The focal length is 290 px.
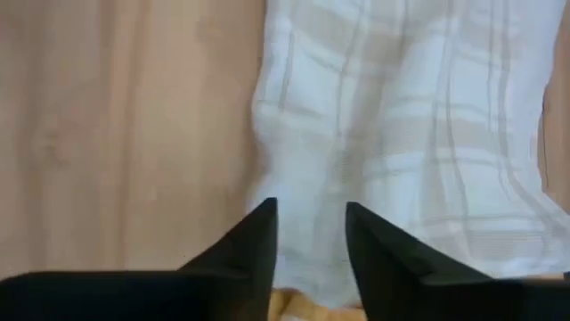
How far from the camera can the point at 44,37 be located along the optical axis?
0.423 feet

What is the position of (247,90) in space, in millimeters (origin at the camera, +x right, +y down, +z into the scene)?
(-21, -40, 160)

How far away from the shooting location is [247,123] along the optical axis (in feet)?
0.524

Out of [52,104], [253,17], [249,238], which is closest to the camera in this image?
[249,238]

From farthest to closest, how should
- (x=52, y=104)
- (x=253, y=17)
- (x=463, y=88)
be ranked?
1. (x=463, y=88)
2. (x=253, y=17)
3. (x=52, y=104)

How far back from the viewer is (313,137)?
0.559 ft

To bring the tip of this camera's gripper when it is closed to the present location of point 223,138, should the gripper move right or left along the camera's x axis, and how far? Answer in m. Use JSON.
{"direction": "left", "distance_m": 0.044}

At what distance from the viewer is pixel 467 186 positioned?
20.3cm

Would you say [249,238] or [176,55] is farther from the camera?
[176,55]

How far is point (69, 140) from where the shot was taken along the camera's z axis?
0.431ft

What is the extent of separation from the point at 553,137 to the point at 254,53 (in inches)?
10.81

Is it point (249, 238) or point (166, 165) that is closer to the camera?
point (249, 238)

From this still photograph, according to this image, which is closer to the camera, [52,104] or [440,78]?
[52,104]

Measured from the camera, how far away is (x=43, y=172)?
0.128 metres

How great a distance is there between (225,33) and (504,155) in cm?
22.3

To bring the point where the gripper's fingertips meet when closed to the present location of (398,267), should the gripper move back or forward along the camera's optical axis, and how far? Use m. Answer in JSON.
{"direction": "back", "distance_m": 0.045}

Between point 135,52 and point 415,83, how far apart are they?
165 millimetres

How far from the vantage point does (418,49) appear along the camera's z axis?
0.190 m

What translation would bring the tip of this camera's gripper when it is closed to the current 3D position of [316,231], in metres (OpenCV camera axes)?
(0.007, 0.021, 0.056)

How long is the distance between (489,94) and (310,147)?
158 millimetres

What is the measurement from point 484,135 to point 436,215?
0.258 ft

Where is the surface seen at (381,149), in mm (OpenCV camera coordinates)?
(59, -8, 176)

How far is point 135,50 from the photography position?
0.462ft

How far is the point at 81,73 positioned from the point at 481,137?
0.841 feet

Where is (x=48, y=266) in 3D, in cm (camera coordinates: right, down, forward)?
(-10.7, 4.7, 12.8)

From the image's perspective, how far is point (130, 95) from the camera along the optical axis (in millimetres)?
140

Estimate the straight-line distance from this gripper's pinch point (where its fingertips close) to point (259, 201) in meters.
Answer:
0.052
